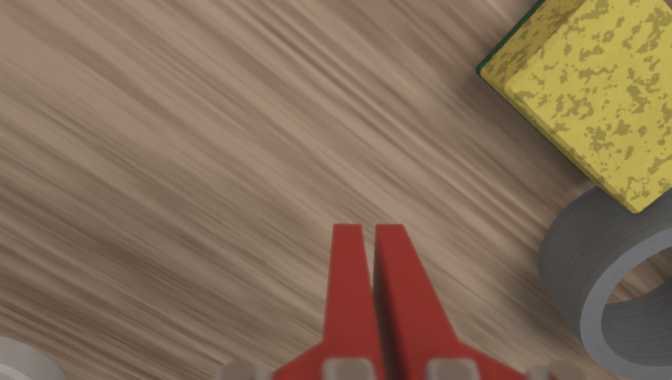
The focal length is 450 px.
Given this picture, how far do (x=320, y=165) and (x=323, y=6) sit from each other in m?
0.075

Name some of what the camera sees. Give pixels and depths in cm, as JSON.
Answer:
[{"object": "sponge", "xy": [595, 89], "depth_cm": 17.2}]

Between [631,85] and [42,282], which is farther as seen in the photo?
[42,282]

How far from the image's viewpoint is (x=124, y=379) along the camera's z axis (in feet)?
0.950

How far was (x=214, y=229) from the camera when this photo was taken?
0.794 ft

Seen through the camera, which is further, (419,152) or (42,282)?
(42,282)

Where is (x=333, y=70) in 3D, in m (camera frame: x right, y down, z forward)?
(-0.001, -0.055, 0.206)

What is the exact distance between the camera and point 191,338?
275mm

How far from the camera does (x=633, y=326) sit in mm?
250

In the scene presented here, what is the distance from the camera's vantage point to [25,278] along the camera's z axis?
0.254 m

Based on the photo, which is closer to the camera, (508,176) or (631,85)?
(631,85)

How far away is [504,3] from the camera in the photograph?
19.5cm

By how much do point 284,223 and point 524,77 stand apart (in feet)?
0.448

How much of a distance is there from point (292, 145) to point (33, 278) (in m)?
0.170

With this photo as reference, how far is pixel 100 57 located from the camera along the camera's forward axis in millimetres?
202

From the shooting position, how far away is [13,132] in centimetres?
21.7

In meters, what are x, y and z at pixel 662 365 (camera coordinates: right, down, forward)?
(0.165, 0.089, 0.226)

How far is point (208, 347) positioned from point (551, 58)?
0.244 m
